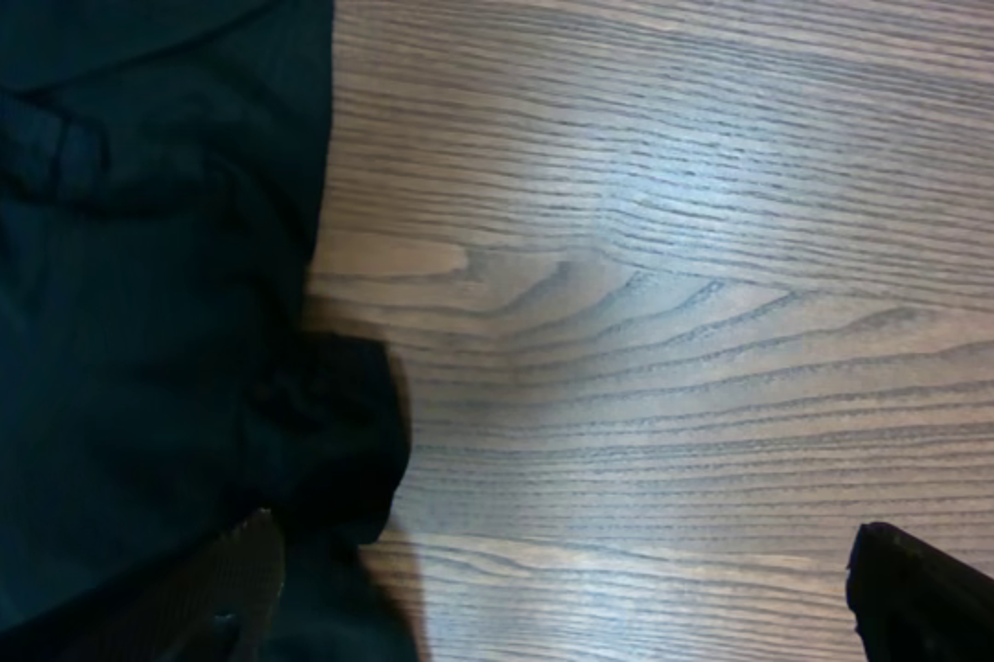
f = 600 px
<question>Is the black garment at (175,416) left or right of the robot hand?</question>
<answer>left</answer>
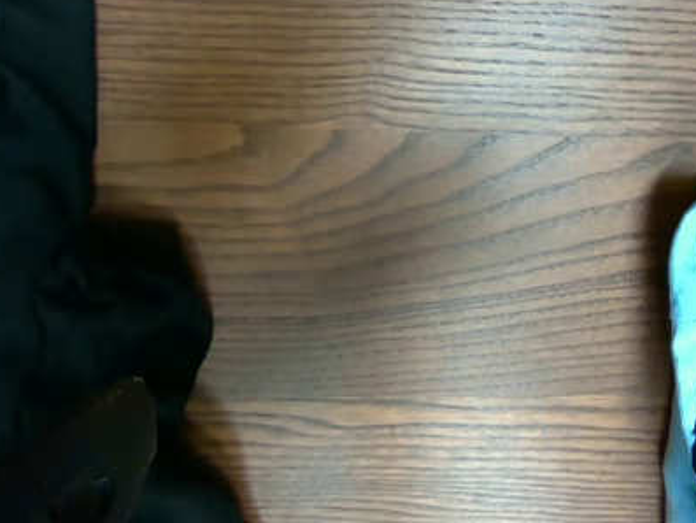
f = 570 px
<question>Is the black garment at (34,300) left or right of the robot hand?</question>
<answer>left</answer>
